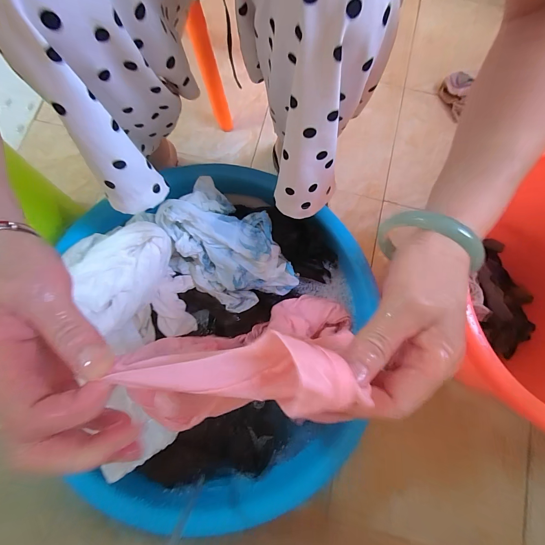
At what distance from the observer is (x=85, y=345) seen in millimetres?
155

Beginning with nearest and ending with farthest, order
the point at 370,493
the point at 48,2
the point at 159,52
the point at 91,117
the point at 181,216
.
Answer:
the point at 48,2
the point at 91,117
the point at 159,52
the point at 181,216
the point at 370,493

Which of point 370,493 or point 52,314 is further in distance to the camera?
point 370,493

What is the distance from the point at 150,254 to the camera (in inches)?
15.09

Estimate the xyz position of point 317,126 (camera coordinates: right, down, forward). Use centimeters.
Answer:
(4.0, -12.9, 26.4)

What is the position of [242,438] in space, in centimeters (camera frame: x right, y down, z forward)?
(-4.3, 24.1, 43.1)

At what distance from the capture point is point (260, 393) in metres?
0.152

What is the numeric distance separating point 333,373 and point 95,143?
0.275 m

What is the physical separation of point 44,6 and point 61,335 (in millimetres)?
203

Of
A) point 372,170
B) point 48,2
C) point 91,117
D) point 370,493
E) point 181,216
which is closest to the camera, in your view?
point 48,2

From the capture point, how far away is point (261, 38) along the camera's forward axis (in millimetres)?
261

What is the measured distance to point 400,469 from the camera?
1.900 feet

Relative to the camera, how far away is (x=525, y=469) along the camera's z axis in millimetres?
547

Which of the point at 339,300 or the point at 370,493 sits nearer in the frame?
the point at 339,300

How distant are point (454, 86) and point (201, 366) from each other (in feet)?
2.675

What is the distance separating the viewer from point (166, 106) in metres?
0.336

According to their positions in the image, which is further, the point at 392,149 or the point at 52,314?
the point at 392,149

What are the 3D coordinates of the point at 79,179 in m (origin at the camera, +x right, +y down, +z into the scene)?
(-0.434, -0.210, 0.671)

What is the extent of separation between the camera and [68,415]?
0.140 m

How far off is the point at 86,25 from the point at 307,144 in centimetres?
18.4

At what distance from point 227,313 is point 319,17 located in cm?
36.5

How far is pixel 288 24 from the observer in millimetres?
211

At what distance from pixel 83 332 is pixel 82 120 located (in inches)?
7.38
